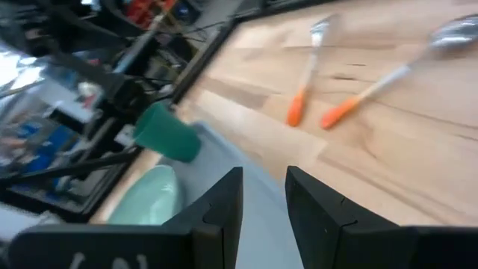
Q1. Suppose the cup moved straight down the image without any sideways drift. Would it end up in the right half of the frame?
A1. no

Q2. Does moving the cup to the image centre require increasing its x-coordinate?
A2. yes

